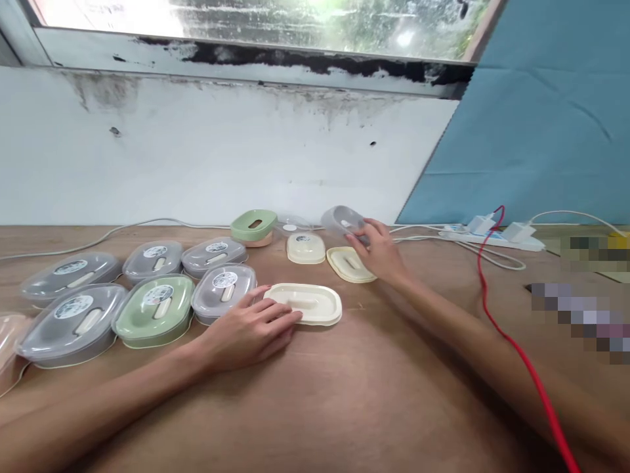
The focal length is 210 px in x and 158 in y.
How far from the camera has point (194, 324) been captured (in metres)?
0.31

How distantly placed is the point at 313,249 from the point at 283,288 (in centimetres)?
16.6

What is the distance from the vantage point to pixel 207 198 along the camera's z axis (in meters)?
0.53

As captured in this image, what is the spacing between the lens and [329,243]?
25.61 inches

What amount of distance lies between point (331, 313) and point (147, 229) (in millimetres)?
575

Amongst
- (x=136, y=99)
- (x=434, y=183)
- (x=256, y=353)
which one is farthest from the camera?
(x=434, y=183)

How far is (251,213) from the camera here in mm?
515

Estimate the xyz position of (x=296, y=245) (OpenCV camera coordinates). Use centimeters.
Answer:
(-4.6, 2.9, 50.2)

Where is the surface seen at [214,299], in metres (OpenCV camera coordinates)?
(-0.170, 0.140, 0.332)

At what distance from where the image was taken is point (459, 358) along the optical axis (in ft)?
1.03

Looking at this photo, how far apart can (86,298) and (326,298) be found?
0.37 m

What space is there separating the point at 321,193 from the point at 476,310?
1.520 ft

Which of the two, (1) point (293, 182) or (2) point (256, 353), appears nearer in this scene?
(2) point (256, 353)

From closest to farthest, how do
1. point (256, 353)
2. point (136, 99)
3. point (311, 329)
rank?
point (256, 353), point (311, 329), point (136, 99)

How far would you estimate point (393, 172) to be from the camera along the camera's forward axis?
1.916 ft

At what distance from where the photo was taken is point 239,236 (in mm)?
463

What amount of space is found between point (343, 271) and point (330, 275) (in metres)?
0.03

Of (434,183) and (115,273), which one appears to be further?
(434,183)

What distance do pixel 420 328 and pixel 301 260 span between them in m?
0.26

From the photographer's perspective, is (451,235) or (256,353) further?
(451,235)

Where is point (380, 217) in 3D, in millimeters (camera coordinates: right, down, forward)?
(207, -81, 701)

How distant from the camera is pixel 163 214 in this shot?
52.7cm

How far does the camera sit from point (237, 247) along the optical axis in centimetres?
44.7
